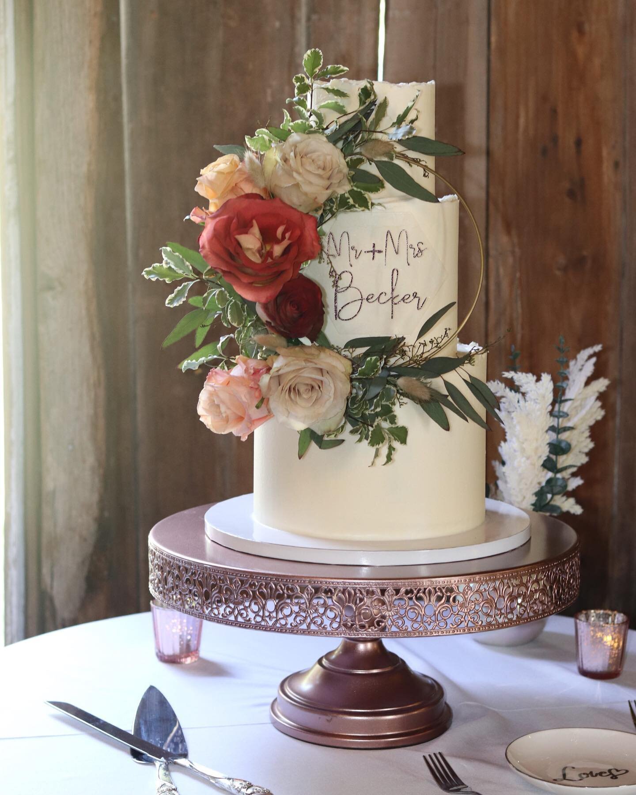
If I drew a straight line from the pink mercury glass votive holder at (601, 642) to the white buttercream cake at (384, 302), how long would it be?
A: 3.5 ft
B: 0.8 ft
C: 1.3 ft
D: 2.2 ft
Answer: C
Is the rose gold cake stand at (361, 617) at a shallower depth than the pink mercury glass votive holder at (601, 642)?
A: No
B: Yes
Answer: B
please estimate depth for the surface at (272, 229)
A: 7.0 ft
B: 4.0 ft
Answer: B
